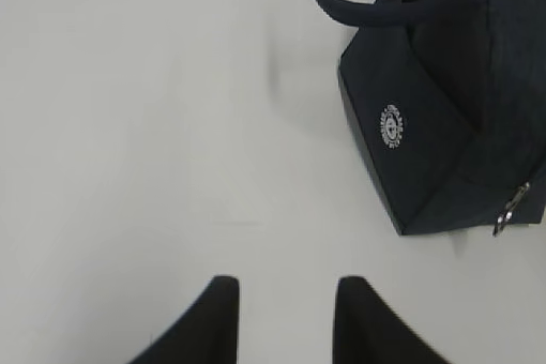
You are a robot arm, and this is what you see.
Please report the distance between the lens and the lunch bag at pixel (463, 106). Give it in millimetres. Approx. 328 millimeters.
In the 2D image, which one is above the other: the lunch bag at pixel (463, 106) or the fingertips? The lunch bag at pixel (463, 106).
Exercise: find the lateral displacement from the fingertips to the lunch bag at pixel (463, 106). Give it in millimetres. Right: 109 millimeters.
